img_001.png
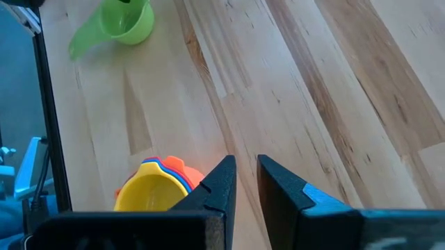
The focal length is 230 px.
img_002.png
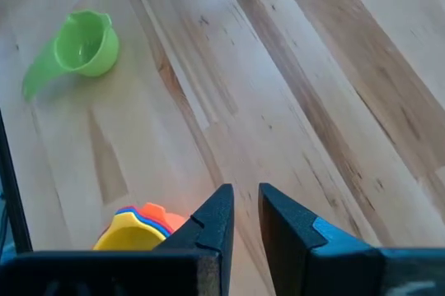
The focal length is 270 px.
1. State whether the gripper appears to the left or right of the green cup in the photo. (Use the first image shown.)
right
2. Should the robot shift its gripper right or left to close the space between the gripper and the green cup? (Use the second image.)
left
